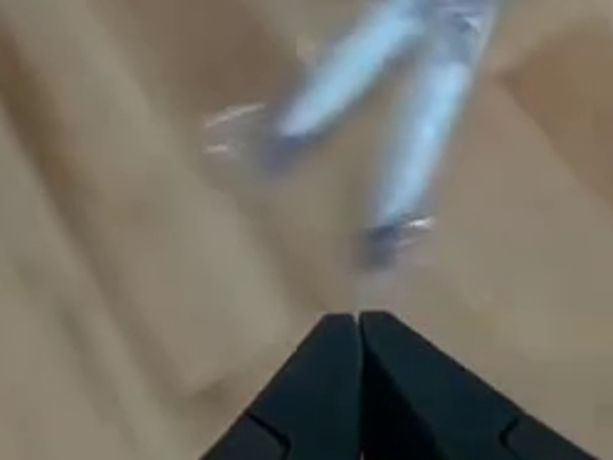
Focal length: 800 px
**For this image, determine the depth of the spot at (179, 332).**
Roughly 22.2 centimetres from the viewpoint.

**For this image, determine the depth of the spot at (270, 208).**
Roughly 22.9 centimetres from the viewpoint.

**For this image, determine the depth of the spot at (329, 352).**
Roughly 9.0 centimetres from the viewpoint.

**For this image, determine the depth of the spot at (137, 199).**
Roughly 23.6 centimetres from the viewpoint.

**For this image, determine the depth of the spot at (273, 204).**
Roughly 22.9 centimetres from the viewpoint.

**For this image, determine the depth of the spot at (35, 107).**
Roughly 24.9 centimetres from the viewpoint.

